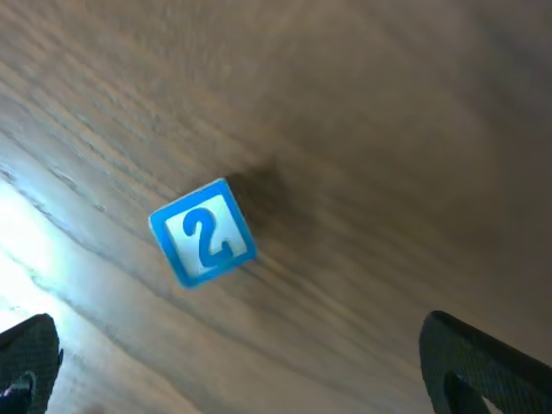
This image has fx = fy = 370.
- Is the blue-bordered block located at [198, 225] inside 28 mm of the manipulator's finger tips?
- no
